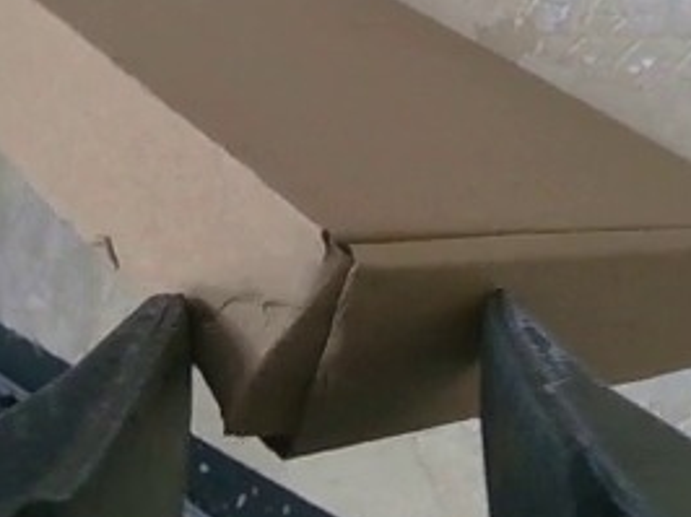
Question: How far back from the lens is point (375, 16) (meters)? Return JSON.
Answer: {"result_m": 0.26}

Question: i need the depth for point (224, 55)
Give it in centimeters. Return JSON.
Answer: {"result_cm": 19}

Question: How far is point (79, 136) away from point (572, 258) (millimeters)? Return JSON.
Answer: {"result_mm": 83}

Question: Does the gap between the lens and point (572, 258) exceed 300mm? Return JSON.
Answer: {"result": false}

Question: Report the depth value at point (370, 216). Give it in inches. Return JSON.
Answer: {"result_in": 5}

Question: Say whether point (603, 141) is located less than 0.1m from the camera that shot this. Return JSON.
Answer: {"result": false}

